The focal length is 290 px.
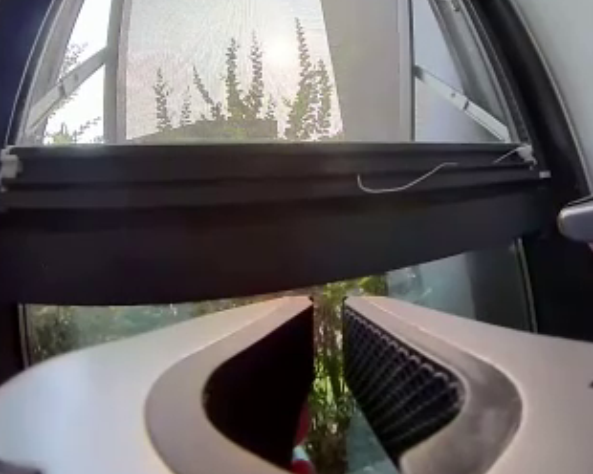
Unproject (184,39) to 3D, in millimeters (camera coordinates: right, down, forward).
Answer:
(-243, -385, 486)

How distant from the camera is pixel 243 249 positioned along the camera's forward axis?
25.5cm

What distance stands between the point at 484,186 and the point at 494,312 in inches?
13.47

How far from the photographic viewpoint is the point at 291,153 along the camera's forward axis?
0.855 ft

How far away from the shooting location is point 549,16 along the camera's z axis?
0.919ft

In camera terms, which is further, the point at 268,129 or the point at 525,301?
the point at 268,129

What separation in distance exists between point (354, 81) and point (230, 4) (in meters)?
0.334

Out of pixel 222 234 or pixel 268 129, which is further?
pixel 268 129

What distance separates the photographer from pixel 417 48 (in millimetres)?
560

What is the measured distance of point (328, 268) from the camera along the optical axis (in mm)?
272

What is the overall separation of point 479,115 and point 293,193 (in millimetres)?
435

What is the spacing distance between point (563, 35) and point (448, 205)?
38.0 centimetres

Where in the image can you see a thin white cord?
[425,176]

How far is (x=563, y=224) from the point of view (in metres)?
0.155

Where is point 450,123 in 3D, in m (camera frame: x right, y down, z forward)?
(0.333, -0.235, 0.536)

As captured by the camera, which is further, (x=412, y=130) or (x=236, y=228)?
(x=412, y=130)

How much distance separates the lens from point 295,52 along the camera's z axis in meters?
0.548

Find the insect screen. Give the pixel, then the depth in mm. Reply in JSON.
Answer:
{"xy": [240, 25], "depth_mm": 501}

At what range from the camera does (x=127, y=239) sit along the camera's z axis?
0.765 ft
